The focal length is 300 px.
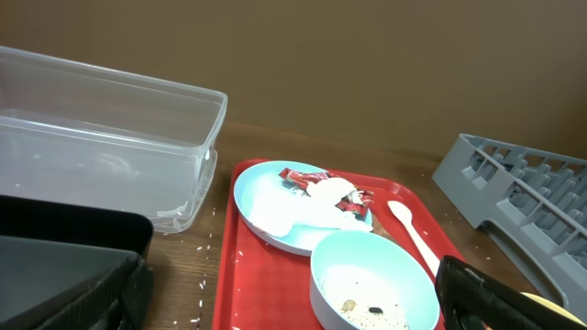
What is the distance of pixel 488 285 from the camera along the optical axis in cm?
7.1

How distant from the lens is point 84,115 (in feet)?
1.43

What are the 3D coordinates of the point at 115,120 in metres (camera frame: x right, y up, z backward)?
(-0.266, 0.068, -0.440)

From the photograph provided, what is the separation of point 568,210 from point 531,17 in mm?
367

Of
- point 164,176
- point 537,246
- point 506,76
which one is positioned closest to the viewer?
point 164,176

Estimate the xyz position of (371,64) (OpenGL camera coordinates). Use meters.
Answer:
(0.151, 0.195, -0.571)

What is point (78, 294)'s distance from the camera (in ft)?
0.22

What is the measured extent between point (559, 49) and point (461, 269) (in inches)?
29.40

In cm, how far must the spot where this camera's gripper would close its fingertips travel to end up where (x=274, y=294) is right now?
20.8

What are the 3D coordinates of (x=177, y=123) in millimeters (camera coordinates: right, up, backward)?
(-173, 64, -442)

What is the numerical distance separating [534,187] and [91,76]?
772 millimetres

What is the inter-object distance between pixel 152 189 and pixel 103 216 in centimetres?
5.0

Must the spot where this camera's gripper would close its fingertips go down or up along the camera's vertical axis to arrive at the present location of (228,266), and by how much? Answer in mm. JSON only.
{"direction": "down", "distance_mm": 66}

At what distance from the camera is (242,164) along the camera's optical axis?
458 mm

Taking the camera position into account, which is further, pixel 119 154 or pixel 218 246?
pixel 218 246

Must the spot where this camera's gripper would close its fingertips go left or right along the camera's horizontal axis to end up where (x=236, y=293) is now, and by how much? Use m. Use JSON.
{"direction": "left", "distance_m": 0.052}

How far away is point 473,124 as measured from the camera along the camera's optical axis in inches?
25.84

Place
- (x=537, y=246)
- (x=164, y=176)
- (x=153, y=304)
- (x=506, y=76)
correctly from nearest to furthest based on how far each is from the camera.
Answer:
(x=153, y=304), (x=164, y=176), (x=537, y=246), (x=506, y=76)

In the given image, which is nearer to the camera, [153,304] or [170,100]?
[153,304]

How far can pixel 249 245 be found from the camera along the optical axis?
328mm

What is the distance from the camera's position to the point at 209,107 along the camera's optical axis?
1.397ft

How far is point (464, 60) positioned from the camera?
0.58 meters

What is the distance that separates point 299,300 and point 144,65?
1.591ft

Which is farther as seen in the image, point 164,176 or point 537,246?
point 537,246

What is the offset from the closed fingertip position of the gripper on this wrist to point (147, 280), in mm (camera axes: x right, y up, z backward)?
(-46, -3, 1)

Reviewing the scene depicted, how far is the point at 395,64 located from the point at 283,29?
0.739 feet

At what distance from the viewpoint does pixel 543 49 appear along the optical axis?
584mm
